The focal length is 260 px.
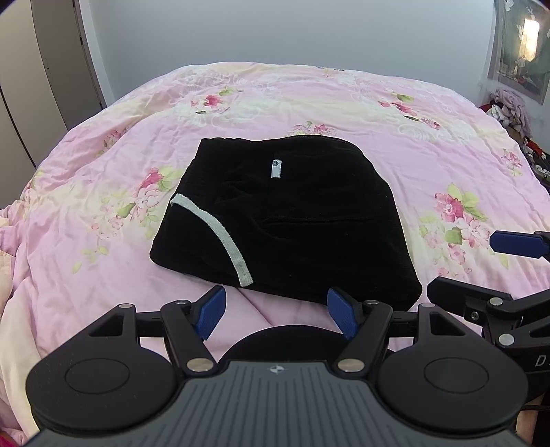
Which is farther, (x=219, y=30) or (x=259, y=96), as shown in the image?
(x=219, y=30)

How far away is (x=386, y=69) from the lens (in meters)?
1.539

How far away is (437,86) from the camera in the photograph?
2.592 ft

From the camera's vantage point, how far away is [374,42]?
55.35 inches

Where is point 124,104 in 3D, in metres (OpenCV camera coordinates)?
(-0.490, -0.402, 0.656)

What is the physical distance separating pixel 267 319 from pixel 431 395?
0.241m

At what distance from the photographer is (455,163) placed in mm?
455

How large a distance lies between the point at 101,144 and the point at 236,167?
54.9cm

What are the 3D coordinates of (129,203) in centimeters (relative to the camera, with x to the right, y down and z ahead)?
(-27.2, -4.7, 41.9)

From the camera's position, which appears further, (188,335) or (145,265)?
(145,265)

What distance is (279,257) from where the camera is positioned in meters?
0.265

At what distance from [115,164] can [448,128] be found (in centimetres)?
86.4

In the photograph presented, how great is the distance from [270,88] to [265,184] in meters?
0.588

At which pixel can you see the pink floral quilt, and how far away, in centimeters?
(377, 113), 59.1 centimeters

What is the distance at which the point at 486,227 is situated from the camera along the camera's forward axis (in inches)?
13.30

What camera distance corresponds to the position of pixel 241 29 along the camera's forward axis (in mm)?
1561

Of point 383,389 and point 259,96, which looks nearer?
point 383,389

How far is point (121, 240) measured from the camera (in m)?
0.360
